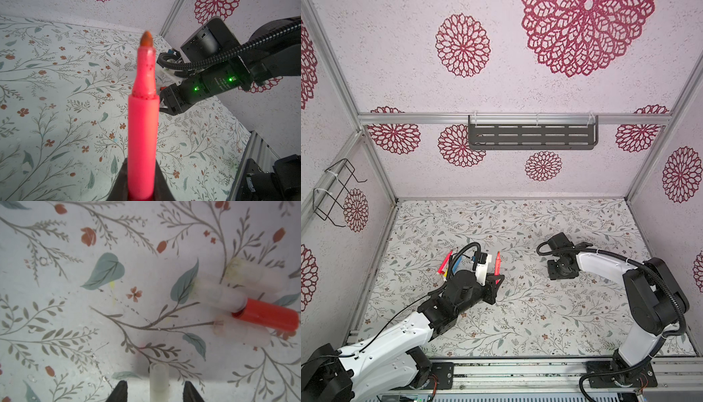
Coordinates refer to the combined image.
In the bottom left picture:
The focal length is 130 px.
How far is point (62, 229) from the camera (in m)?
0.09
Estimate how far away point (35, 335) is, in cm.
10.4
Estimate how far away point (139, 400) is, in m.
0.11
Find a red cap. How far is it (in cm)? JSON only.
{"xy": [266, 315], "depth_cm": 8.8}
